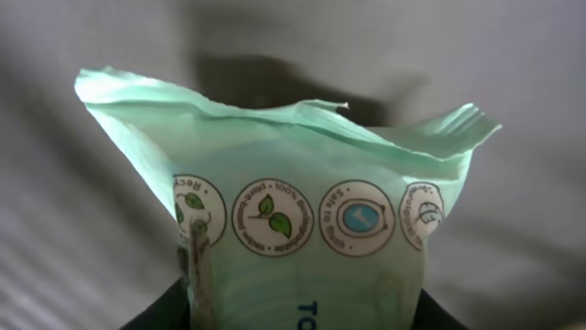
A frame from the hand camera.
[INFO] the surface at (269, 91) camera distance: 4 inches
[INFO] distance from the surface at (377, 92) to the surface at (232, 70): 2 inches
[INFO] est. distance the surface at (493, 49) to the surface at (504, 203): 2 inches
[INFO] lens-to-surface at (296, 82) distance: 4 inches
[INFO] estimated depth of the surface at (377, 92): 4 inches
[INFO] the surface at (433, 71) z-depth: 4 inches
[INFO] the surface at (493, 49) depth (from camera): 4 inches
